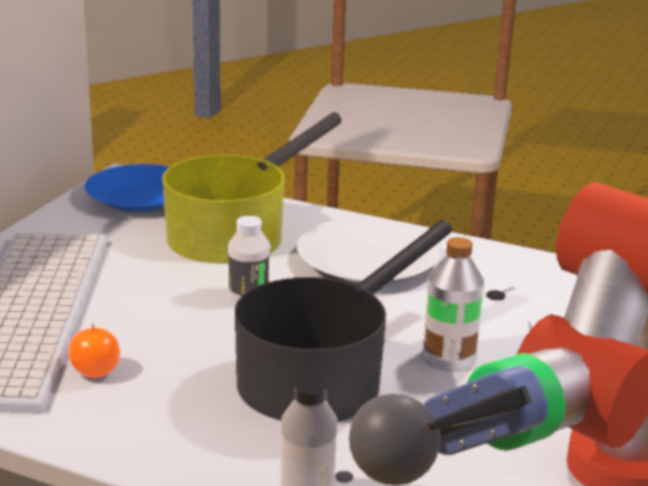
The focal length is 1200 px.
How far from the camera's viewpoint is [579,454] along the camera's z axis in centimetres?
121.8

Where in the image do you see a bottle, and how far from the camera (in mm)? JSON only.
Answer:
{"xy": [248, 258], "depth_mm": 1509}

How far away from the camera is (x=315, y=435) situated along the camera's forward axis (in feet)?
3.71

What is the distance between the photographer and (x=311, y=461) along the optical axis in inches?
44.96

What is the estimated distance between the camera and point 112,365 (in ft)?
4.46

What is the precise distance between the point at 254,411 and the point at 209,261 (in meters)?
0.37

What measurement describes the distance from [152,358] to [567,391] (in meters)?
0.60

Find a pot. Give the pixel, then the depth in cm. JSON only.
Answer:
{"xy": [318, 326], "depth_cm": 143.6}

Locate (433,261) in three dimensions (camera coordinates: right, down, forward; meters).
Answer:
(0.146, 0.025, 1.619)

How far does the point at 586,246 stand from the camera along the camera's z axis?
3.475 feet

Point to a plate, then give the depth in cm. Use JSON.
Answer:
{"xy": [128, 187], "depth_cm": 186.5}

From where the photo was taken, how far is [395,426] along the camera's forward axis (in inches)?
33.49

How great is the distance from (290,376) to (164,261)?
16.93 inches

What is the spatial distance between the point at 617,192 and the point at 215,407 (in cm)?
50.7

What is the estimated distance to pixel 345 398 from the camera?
130.0 cm

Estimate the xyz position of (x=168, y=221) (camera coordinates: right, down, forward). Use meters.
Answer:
(-0.216, -0.030, 1.667)

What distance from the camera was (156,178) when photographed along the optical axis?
188.3cm
